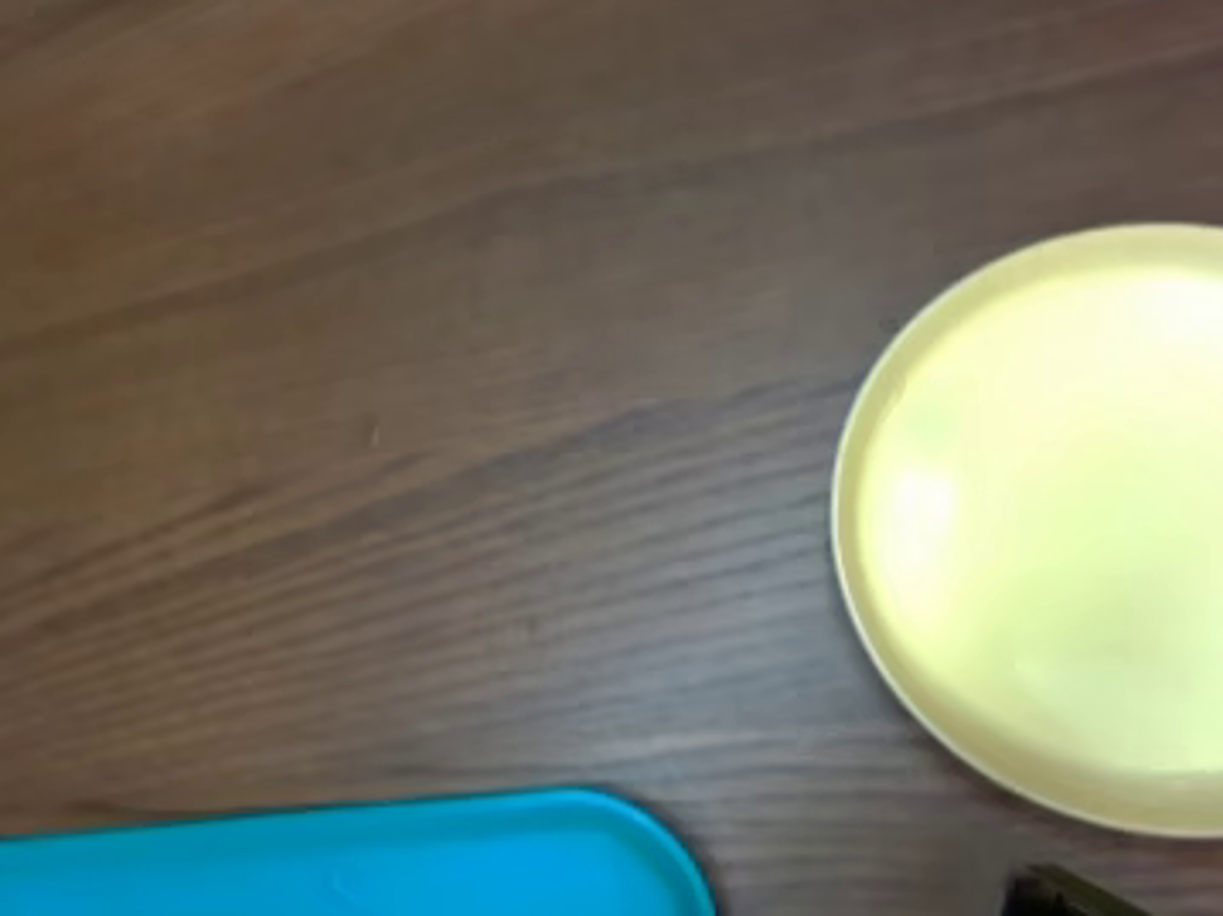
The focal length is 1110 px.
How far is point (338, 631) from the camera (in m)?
0.432
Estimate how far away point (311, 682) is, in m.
0.432
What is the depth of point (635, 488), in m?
0.408
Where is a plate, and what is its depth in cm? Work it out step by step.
Pixel: (1187, 522)
Opposite edges: (1187, 226), (1187, 835)
Size in pixels = 835 − 226 = 609 px
Real size ≈ 18.7 cm
Distance from the camera = focal length × real size / size in pixels = 1110 × 18.7 / 609 = 34.1 cm
